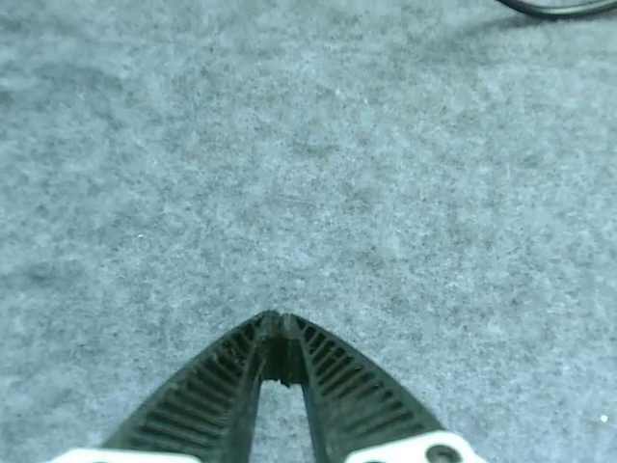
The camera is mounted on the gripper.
What's the depth of the spot at column 342, row 220 in this frame, in inches? Number only.
6.0
How much distance separates the camera from the spot at column 554, row 340, in inches? Number only.
5.9
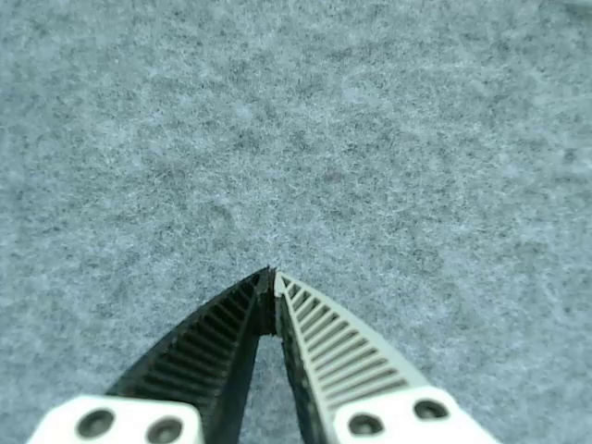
What's the depth of the spot at column 430, row 256 in this frame, in inches? Number only.
5.3
How much distance separates the camera from the spot at column 397, row 86, in inches? Number only.
5.5
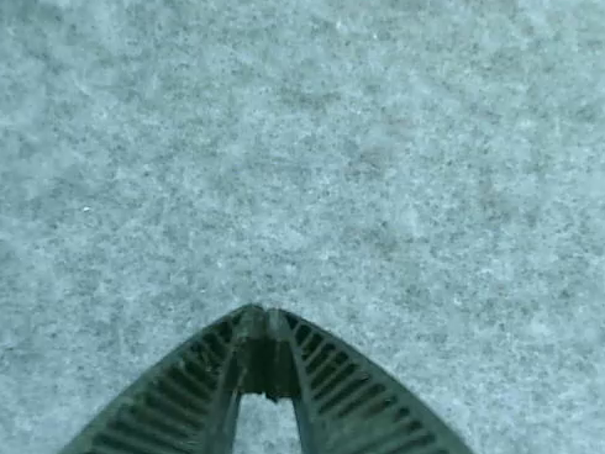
What's the depth of the spot at column 529, row 43 in this frame, in inches? Number only.
6.4
How much distance separates the camera from the spot at column 52, row 385, in inches? Number only.
5.3
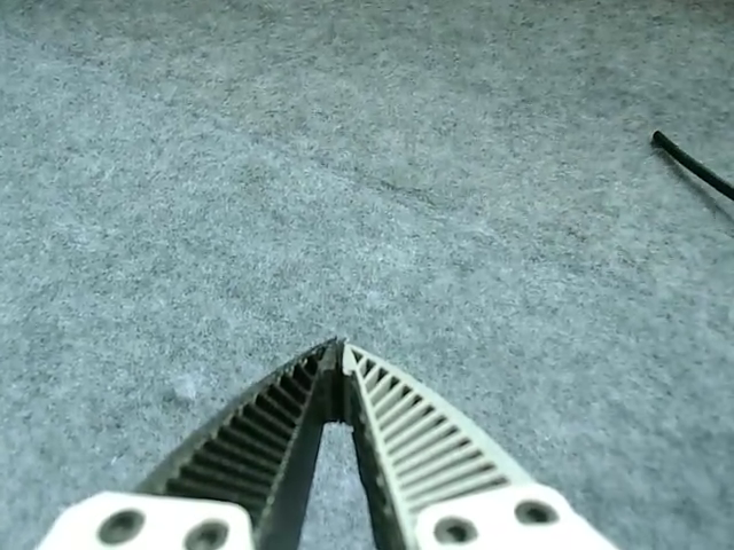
What's the depth of the spot at column 444, row 23 in this frame, in inches? Number only.
11.5
How much distance separates the camera from the spot at column 449, row 30, in inches? Number only.
11.3
